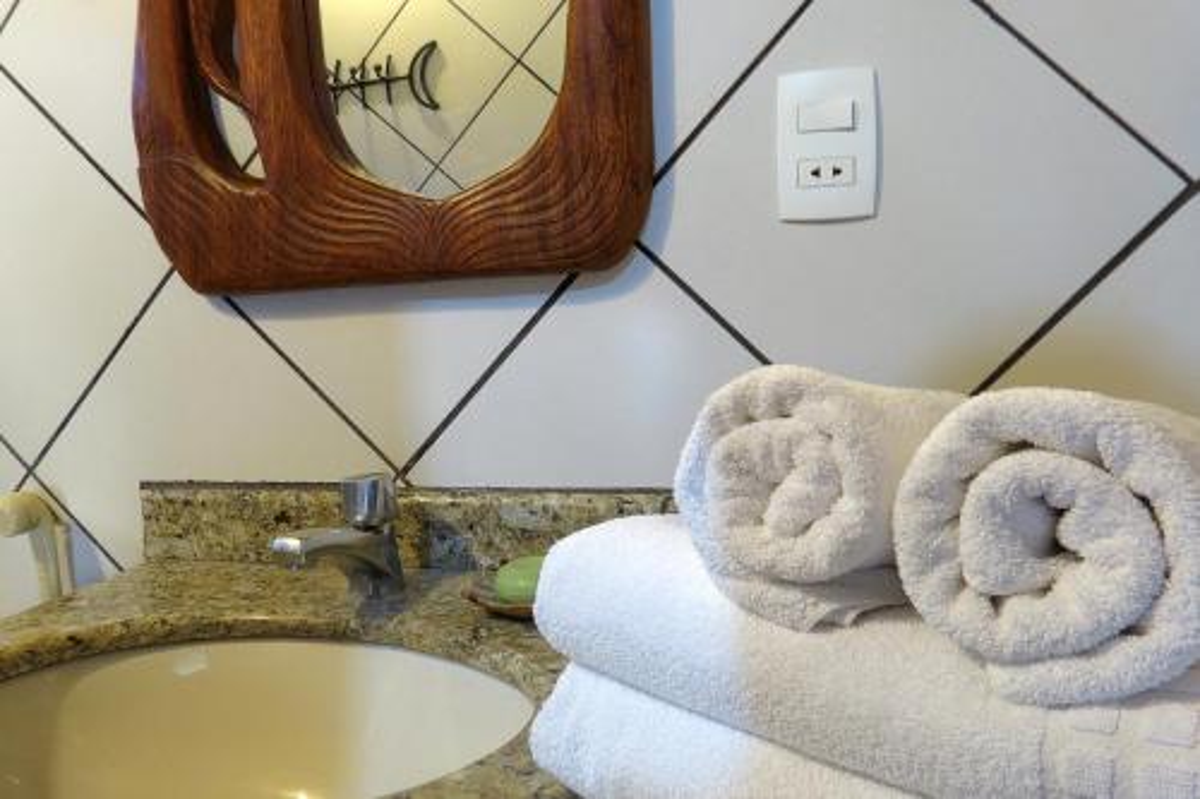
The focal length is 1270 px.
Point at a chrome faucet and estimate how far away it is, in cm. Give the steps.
Position in the image: (356, 536)
Edge pixels: (294, 567), (397, 514)
Apparent size = √((397 - 294)² + (567 - 514)²) = 116 px
Actual size ≈ 9.0 cm
Depth = focal length · actual size / apparent size = 1270 · 9.0 / 116 = 98.5 cm
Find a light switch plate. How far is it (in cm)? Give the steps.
Position in the image: (826, 145)
Edge pixels: (824, 219), (831, 70)
Apparent size = √((831 - 824)² + (219 - 70)²) = 149 px
Actual size ≈ 10.8 cm
Depth = focal length · actual size / apparent size = 1270 · 10.8 / 149 = 92.1 cm
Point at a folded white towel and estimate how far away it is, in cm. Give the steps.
Position in the image: (802, 490)
Edge pixels: (762, 615), (838, 377)
Apparent size = √((838 - 762)² + (615 - 377)²) = 250 px
Actual size ≈ 13.1 cm
Depth = focal length · actual size / apparent size = 1270 · 13.1 / 250 = 66.5 cm
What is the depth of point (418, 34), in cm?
103.6
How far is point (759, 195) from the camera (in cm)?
94.9
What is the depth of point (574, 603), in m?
0.73
